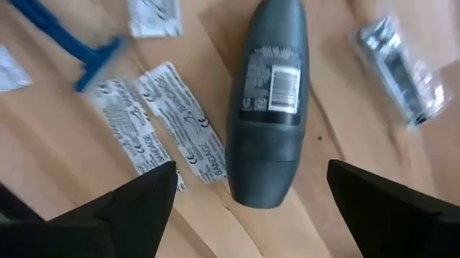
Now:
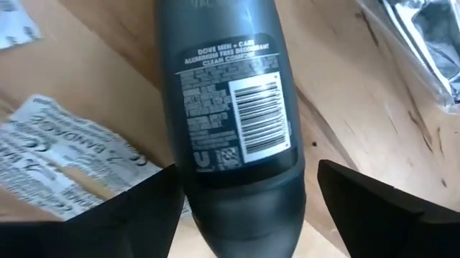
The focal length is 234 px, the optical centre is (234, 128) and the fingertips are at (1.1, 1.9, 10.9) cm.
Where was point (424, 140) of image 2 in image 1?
[395, 154]
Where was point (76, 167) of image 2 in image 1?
[161, 119]
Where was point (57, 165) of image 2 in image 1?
[149, 115]
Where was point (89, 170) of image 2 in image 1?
[168, 124]
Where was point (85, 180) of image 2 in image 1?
[161, 131]
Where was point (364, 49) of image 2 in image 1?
[356, 78]
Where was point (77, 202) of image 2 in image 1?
[150, 147]
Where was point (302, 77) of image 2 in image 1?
[317, 85]
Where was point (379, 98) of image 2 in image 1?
[367, 115]
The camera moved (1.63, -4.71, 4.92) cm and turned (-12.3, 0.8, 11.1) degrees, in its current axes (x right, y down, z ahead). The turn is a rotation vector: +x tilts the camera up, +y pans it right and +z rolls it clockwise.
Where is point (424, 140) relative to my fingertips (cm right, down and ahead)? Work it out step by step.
Match in image 1: (395, 154)
Lens distortion: small
Without the rotation = (395, 154) rotated by (12.3, -0.8, -11.1) degrees = (389, 72)
Disparity in y = 72 - 140 = -68 px
Pixels from centre = 72 - 128 = -56 px
Depth = (focal length * move down - pixels from centre * move ahead) / disparity = (234 * (-4.71) - (-56) * 4.92) / (-68) = (-1102.14 - (-275.52)) / (-68) = -826.62 / (-68) = 12.2 cm
Right of the camera = (x - centre x) * depth / focal length = (424 - 234) * 12.2 / 234 = 9.9 cm
Down from the camera = (y - centre y) * depth / focal length = (140 - 128) * 12.2 / 234 = 0.6 cm
From the fingertips = (right, down, depth) - fingertips = (9.9, 0.6, 12.2) - (1.1, 1.9, 10.9) = (8.8, -1.3, 1.3) cm
Between the fingers? no
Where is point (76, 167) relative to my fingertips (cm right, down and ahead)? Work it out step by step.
Match in image 1: (161, 119)
Lens distortion: small
Without the rotation = (161, 119) rotated by (12.3, -0.8, -11.1) degrees = (150, 83)
Disparity in y = 83 - 167 = -84 px
Pixels from centre = 83 - 128 = -45 px
Depth = (focal length * move down - pixels from centre * move ahead) / disparity = (234 * (-4.71) - (-45) * 4.92) / (-84) = (-1102.14 - (-221.4)) / (-84) = -880.74 / (-84) = 10.5 cm
Right of the camera = (x - centre x) * depth / focal length = (76 - 234) * 10.5 / 234 = -7.1 cm
Down from the camera = (y - centre y) * depth / focal length = (167 - 128) * 10.5 / 234 = 1.8 cm
From the fingertips = (right, down, depth) - fingertips = (-7.1, 1.8, 10.5) - (1.1, 1.9, 10.9) = (-8.2, -0.1, -0.4) cm
Between the fingers? no
